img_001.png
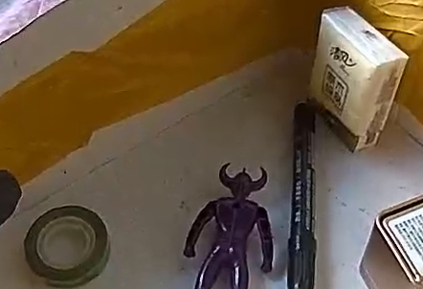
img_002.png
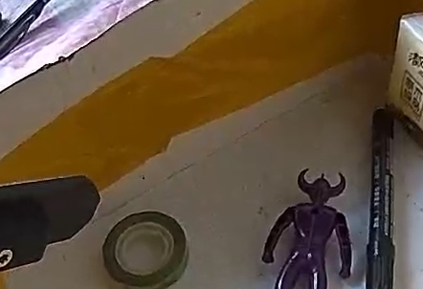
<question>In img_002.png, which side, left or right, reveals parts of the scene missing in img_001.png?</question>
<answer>left</answer>
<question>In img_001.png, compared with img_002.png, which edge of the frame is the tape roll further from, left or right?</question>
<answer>right</answer>
